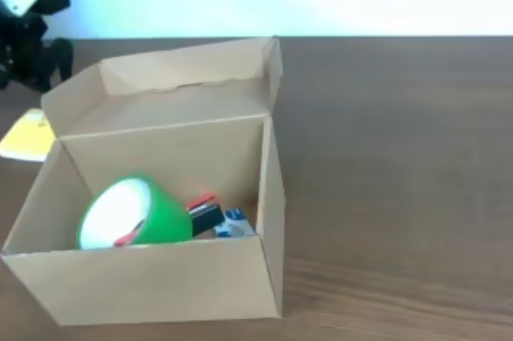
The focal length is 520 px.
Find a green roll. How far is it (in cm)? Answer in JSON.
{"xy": [135, 206], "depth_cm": 41.9}
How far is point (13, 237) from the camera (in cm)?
38.5
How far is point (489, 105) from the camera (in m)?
0.541
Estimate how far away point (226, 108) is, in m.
0.457
